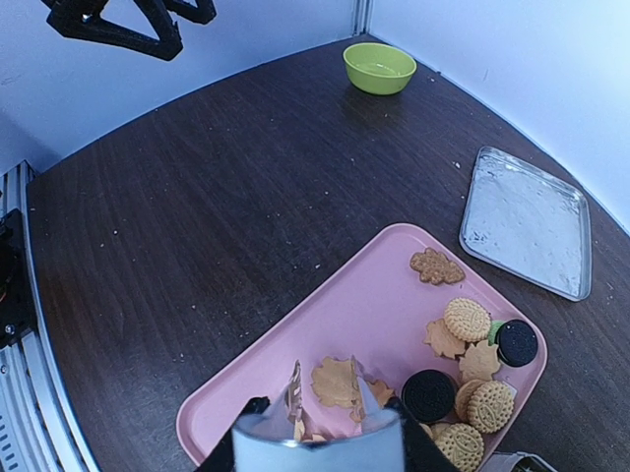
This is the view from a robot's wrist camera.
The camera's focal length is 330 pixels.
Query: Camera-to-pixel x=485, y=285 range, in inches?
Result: Approximately 12.0 inches.
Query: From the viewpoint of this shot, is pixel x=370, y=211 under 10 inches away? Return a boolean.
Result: false
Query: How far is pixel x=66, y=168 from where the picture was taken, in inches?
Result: It's 15.3 inches away.
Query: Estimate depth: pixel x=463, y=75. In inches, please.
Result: Roughly 21.0 inches from the viewpoint.
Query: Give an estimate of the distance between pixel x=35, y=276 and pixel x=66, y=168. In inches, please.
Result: Looks like 7.0 inches.
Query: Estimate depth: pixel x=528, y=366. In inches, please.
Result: Maybe 10.5 inches.
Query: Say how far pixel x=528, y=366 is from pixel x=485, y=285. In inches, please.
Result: Just about 3.7 inches.
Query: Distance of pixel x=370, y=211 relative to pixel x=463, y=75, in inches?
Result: Best guess: 15.0 inches.
